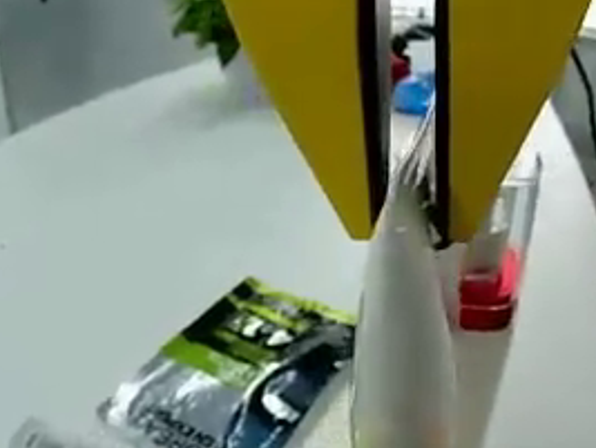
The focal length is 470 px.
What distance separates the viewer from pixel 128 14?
7.718 ft

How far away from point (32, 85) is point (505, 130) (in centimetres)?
333.3

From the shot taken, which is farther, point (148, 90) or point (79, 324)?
point (148, 90)

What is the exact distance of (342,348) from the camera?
0.937ft

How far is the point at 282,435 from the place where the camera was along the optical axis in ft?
0.755

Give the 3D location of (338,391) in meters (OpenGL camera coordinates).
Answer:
(0.021, -0.095, -0.257)

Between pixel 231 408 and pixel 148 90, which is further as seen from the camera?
pixel 148 90

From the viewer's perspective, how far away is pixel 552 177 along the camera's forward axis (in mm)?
518

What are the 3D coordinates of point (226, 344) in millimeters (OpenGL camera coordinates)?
(-47, -76, -297)

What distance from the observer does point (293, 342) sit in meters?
0.294

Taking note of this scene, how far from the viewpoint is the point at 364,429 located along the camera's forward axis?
8.8 cm

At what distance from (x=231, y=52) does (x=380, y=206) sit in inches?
32.64

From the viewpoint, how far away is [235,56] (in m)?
0.862

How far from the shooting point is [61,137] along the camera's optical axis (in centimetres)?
86.2

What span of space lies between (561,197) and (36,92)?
315.6 cm

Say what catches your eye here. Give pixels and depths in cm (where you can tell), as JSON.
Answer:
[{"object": "clear organizer", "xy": [494, 257]}, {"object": "foil pouch", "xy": [226, 384], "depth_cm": 26.6}]

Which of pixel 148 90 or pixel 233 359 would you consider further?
pixel 148 90

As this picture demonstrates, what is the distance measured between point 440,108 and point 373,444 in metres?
0.066
